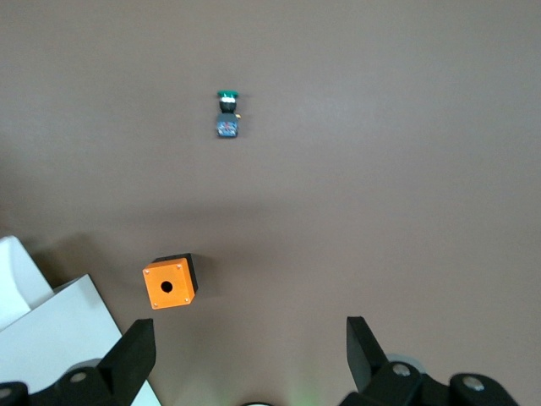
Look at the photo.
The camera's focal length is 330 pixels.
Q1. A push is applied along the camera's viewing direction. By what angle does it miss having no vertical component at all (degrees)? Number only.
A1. 81

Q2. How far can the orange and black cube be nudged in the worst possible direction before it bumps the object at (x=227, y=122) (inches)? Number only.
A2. 9.0

